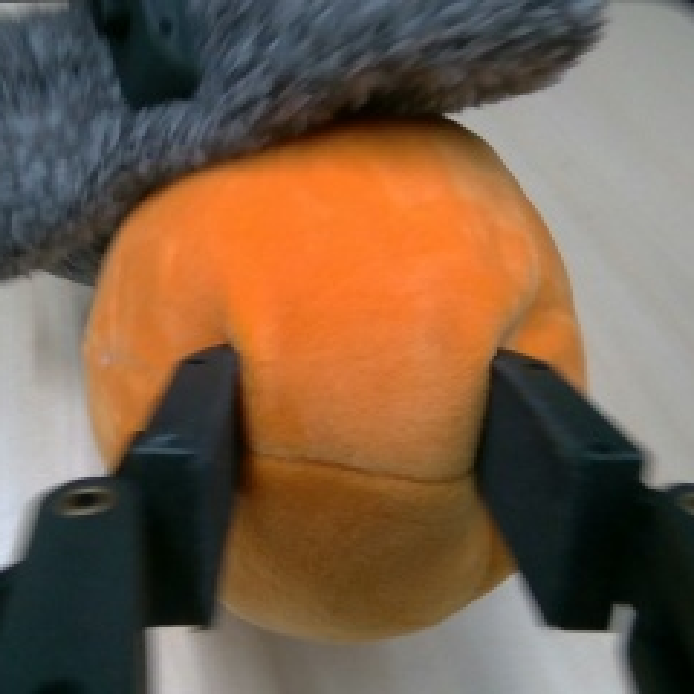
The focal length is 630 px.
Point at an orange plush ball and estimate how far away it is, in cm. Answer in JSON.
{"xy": [345, 253], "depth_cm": 9.4}
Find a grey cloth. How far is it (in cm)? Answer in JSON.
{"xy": [313, 62], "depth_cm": 9.6}
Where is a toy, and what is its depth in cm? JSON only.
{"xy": [287, 221], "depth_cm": 9.8}
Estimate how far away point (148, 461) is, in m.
0.069
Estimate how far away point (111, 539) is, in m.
0.060
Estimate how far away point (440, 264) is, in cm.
9.3
